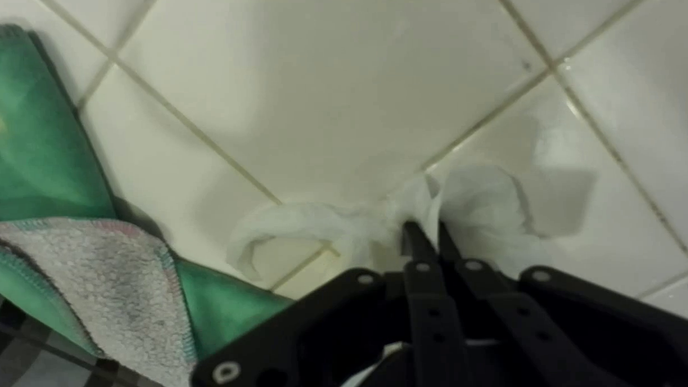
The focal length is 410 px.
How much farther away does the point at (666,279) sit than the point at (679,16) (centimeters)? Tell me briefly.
4.4 centimetres more distance.
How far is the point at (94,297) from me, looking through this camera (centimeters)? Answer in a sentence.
I'd estimate 17.3 centimetres.
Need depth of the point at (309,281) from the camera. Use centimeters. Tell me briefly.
About 19.1 centimetres from the camera.
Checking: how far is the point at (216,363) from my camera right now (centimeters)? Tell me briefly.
About 8.7 centimetres.
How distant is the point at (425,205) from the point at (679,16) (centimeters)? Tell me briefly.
Approximately 10.0 centimetres.
